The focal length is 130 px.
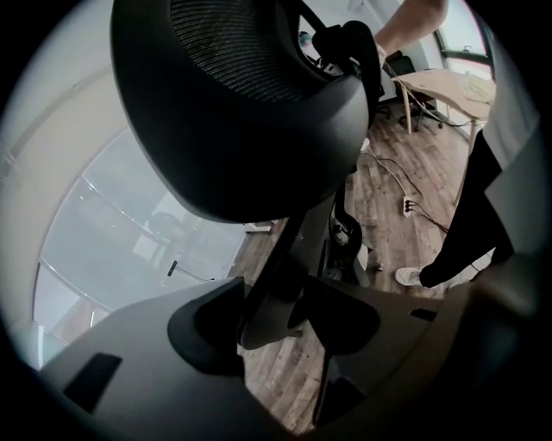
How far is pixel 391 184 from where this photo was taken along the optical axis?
1089mm

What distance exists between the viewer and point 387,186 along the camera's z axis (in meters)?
1.109

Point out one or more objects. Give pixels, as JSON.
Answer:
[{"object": "curved black mesh panel", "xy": [237, 53]}]
